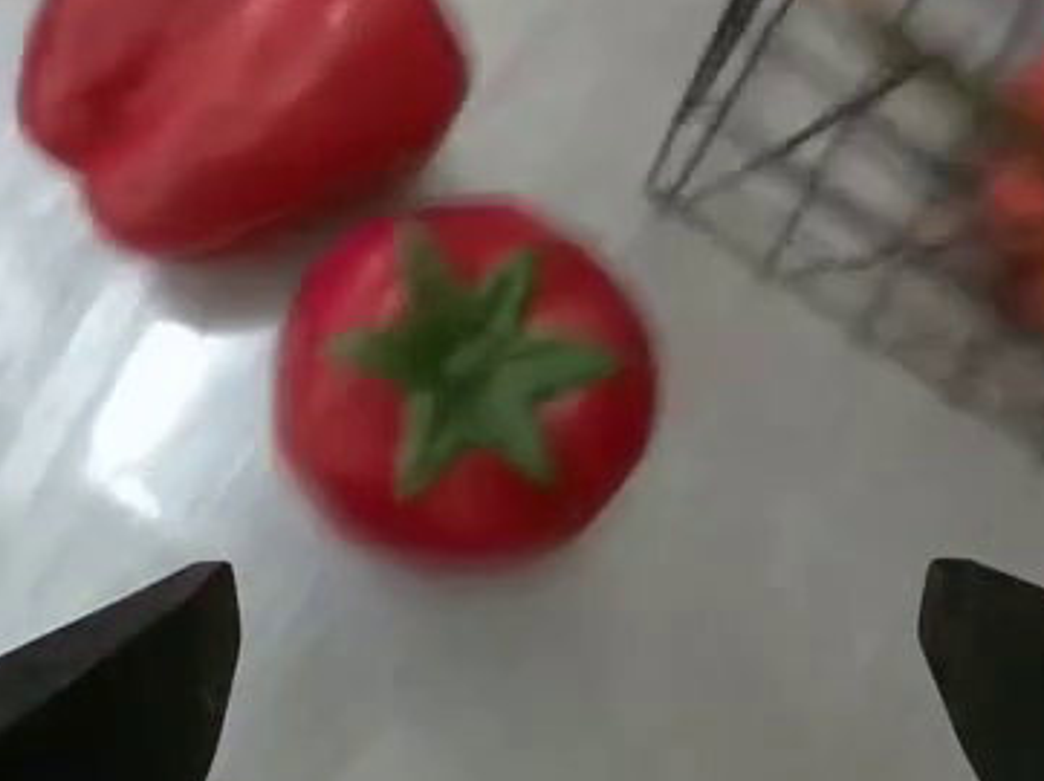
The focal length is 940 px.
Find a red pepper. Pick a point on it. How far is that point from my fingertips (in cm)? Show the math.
Where the fingertips would meet: at (581, 611), depth ~ 11.0 cm
Red pepper: at (244, 62), depth ~ 14.5 cm
Forward = object depth - fingertip depth = 14.5 - 11.0 = 3.5 cm
Right of the fingertips ~ -4.9 cm
Down from the fingertips ~ -7.9 cm
Distance = sqrt(forward**2 + right**2 + down**2) = sqrt(3.5**2 + (-4.9)**2 + (-7.9)**2) = 9.9 cm
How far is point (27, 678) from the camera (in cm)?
7.5
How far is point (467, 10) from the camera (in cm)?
21.9
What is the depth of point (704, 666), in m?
0.215
